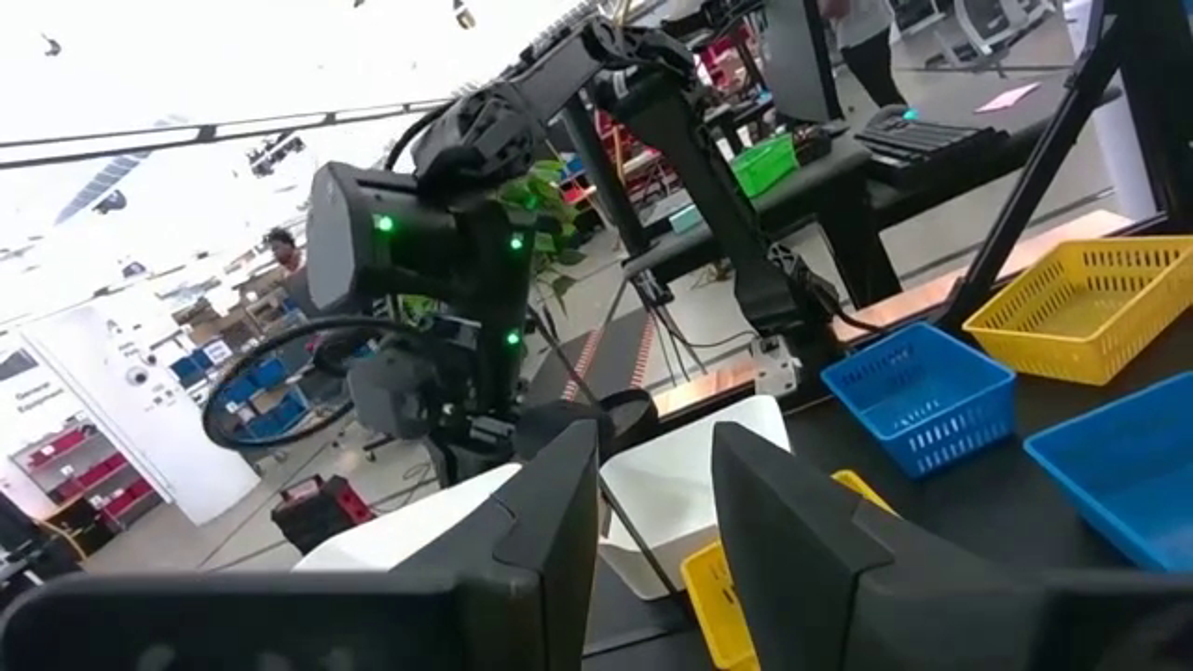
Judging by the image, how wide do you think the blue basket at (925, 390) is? 12.8 cm
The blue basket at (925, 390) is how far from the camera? 57.4 cm
